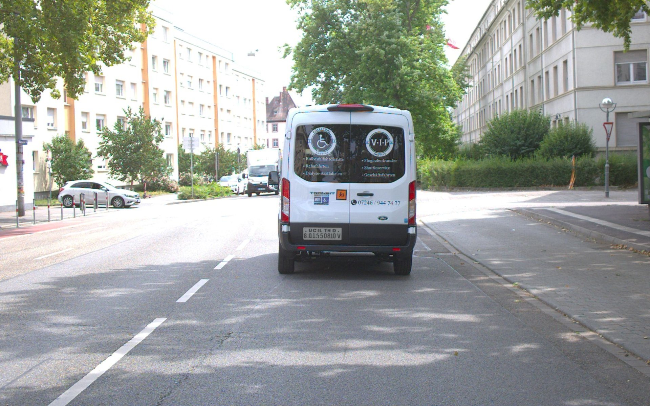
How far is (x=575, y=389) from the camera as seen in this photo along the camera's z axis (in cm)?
847

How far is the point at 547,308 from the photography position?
521 inches

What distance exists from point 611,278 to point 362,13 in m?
60.5

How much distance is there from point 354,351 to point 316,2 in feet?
216

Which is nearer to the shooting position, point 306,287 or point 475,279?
point 306,287

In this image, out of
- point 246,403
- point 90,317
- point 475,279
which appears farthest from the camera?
point 475,279

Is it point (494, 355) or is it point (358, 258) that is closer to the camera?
point (494, 355)

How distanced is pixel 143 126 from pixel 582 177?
124ft

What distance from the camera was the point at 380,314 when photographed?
1262cm

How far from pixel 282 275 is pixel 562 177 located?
35.7 metres

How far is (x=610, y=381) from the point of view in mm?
8745

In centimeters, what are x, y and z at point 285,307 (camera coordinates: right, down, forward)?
(-43, 122, 1315)

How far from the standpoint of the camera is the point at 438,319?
12.2 m

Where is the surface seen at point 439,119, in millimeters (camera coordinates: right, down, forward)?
(7435, -5029, 73728)

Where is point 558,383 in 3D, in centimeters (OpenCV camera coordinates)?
(176, 138, 870)

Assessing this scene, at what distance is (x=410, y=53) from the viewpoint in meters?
71.8

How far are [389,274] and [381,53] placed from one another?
58.5m

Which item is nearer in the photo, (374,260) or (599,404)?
(599,404)

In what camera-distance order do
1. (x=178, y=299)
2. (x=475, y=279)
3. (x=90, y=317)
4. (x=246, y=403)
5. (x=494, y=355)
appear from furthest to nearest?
(x=475, y=279) → (x=178, y=299) → (x=90, y=317) → (x=494, y=355) → (x=246, y=403)

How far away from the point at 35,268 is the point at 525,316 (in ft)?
29.5

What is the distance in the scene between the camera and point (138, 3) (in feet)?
141

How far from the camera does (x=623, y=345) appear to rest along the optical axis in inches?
411

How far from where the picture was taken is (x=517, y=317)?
12.5 metres
